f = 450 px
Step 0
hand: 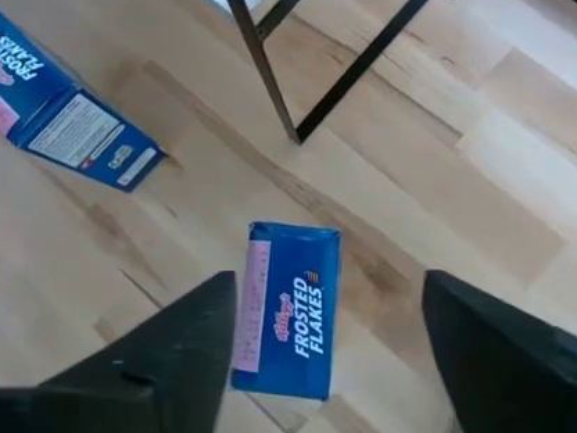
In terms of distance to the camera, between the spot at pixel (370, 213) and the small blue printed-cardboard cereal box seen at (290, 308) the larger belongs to the spot at pixel (370, 213).
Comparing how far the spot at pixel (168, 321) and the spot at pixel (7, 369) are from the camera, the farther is the spot at pixel (7, 369).
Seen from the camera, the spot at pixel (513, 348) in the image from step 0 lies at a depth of 0.070 metres.
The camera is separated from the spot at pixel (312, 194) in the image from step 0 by 0.317 metres.
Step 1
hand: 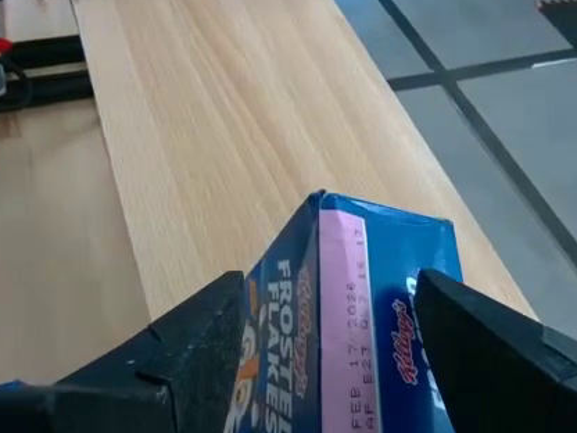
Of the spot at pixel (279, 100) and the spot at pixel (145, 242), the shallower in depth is the spot at pixel (145, 242).
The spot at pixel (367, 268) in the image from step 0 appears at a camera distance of 0.304 metres.
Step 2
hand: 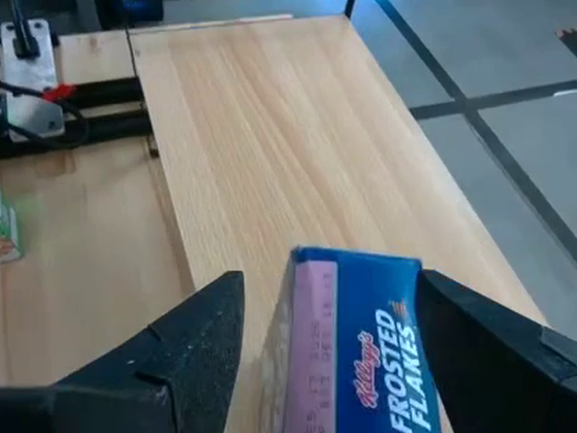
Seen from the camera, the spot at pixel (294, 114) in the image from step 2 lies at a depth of 0.342 metres.
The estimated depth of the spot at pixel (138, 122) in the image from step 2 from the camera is 0.490 metres.
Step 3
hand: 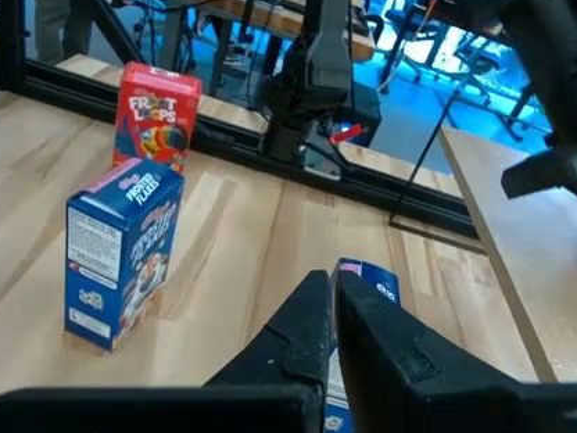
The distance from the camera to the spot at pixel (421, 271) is 0.524 metres.
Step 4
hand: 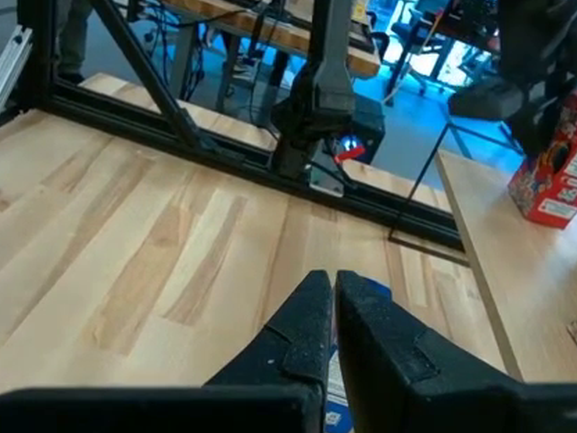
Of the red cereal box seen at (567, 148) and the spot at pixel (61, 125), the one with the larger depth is the spot at pixel (61, 125).
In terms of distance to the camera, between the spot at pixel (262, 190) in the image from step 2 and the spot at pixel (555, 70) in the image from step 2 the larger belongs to the spot at pixel (555, 70) in the image from step 2.
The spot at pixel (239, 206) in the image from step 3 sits 0.526 metres from the camera.
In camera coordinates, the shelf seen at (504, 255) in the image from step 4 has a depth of 0.378 metres.
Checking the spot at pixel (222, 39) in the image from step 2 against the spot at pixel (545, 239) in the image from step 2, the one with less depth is the spot at pixel (222, 39) in the image from step 2.
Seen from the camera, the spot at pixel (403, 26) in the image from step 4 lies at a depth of 3.561 metres.
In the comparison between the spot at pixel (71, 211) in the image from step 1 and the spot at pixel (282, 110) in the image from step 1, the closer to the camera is the spot at pixel (282, 110) in the image from step 1.
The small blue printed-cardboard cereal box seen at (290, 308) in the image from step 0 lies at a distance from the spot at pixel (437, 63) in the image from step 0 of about 0.225 metres.
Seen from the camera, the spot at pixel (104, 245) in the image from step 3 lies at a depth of 0.275 metres.
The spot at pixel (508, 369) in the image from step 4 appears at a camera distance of 0.277 metres.
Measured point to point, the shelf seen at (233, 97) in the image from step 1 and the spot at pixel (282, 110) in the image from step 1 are 0.033 metres apart.
